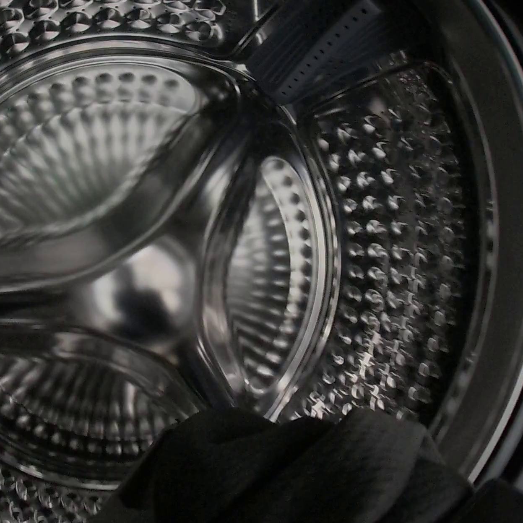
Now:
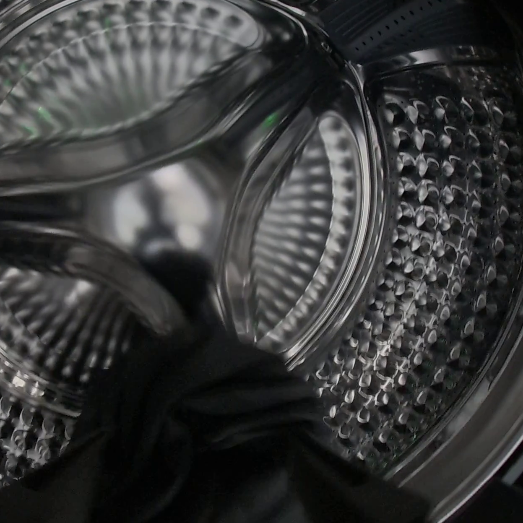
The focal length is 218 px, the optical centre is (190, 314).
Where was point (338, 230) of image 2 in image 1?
[299, 260]
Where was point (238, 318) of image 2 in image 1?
[224, 363]
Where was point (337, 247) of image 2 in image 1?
[302, 276]
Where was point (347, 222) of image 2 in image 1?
[306, 251]
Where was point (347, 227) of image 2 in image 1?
[307, 255]
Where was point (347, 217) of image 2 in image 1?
[306, 246]
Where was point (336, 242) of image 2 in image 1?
[300, 271]
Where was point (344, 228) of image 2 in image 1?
[305, 257]
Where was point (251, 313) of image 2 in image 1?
[235, 355]
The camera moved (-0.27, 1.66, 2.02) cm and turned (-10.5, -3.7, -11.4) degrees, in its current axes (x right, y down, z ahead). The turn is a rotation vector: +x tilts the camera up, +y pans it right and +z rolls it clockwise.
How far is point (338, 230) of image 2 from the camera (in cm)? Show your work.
Match in image 1: (299, 260)
Lens distortion: too large to triangulate
Depth by eye ≈ 21.4 cm
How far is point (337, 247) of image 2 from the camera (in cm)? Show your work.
Match in image 1: (302, 276)
Lens distortion: too large to triangulate
Depth by eye ≈ 22.2 cm
